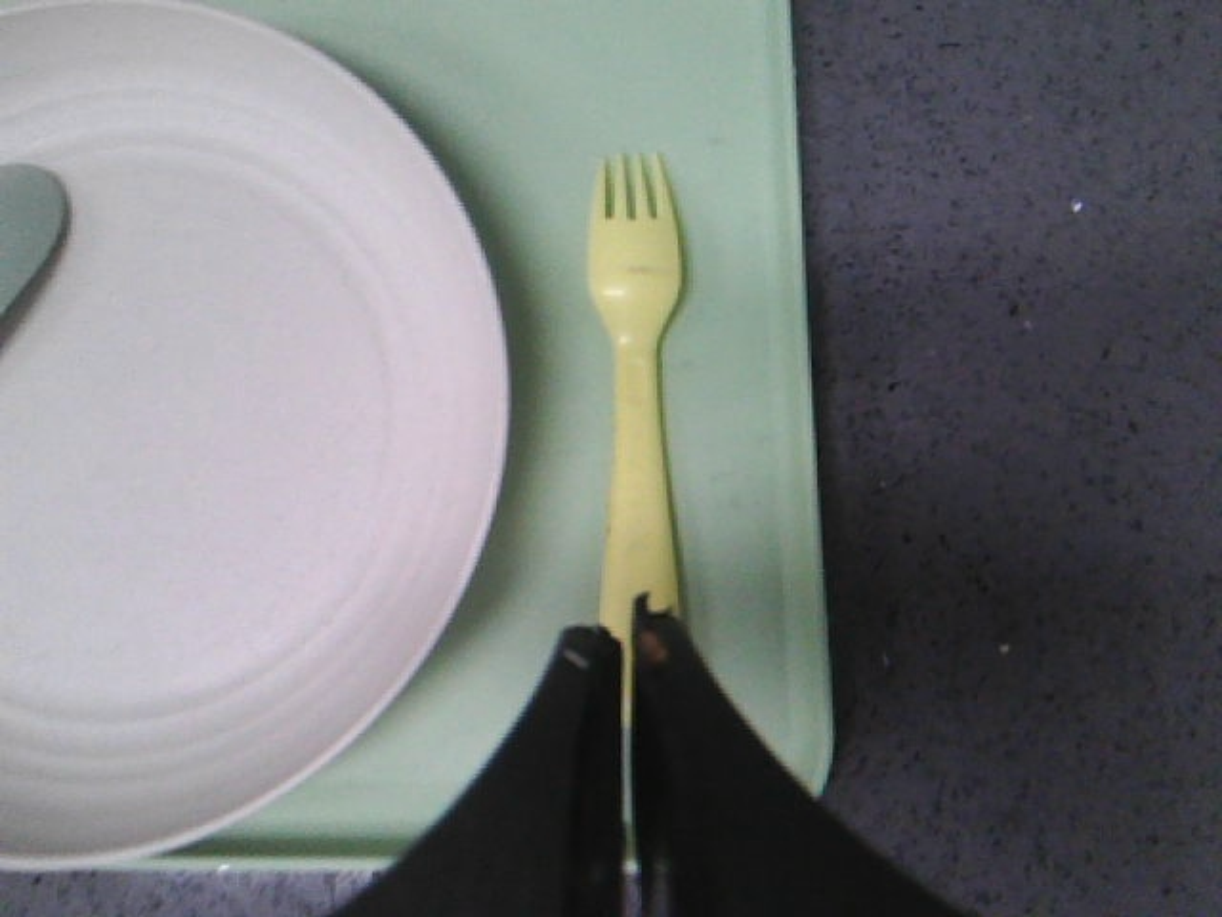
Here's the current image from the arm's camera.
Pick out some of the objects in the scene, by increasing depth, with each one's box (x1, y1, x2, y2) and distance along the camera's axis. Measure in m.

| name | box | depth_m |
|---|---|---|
| yellow fork | [588, 155, 684, 697] | 0.258 |
| white plate | [0, 0, 508, 867] | 0.262 |
| green tray | [149, 0, 832, 867] | 0.273 |

